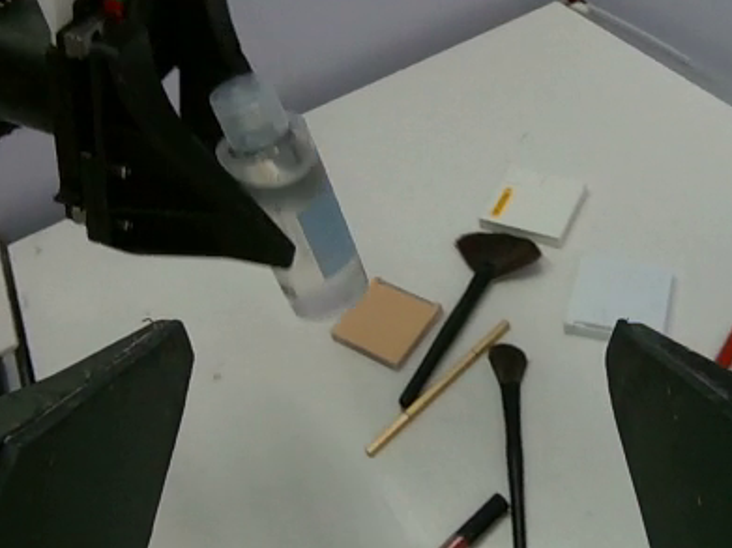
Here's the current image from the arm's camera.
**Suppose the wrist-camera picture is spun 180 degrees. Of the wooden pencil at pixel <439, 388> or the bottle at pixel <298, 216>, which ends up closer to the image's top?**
the wooden pencil

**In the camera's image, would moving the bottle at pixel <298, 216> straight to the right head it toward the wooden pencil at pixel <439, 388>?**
yes

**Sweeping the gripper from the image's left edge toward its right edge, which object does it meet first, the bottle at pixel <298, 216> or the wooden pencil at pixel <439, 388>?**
the bottle

